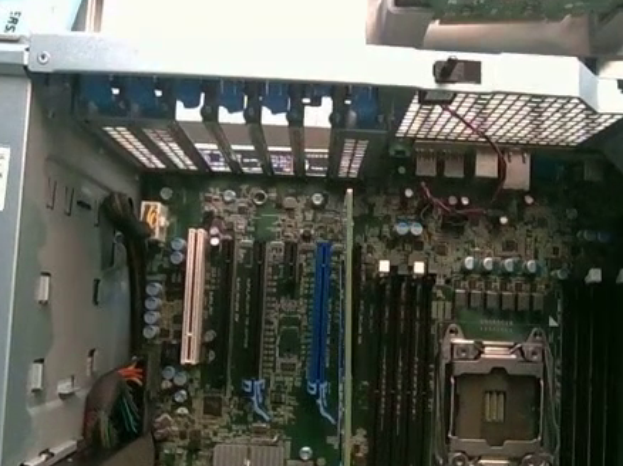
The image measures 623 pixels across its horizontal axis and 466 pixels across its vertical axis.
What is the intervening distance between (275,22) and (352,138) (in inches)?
6.60

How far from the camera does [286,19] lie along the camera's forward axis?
0.41 m

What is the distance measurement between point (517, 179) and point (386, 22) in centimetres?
13.6

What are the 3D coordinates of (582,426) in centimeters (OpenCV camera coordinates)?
(17.8, 12.7, 35.5)

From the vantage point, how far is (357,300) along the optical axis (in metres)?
0.37

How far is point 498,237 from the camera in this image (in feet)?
1.23

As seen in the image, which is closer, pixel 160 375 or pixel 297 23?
pixel 160 375

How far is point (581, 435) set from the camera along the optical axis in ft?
1.16

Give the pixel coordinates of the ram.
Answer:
(350, 351)

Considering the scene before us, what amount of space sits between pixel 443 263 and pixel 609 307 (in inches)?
4.52

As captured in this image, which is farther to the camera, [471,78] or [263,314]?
[263,314]

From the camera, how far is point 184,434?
0.36m

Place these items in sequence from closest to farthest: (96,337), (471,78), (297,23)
(471,78)
(96,337)
(297,23)

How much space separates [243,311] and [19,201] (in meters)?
0.17

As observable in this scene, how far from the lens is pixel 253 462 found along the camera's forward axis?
1.137 feet

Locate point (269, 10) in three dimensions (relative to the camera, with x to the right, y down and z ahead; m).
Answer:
(-0.030, -0.158, 0.409)

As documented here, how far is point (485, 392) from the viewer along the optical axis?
358 millimetres

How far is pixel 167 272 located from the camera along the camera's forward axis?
1.219 ft
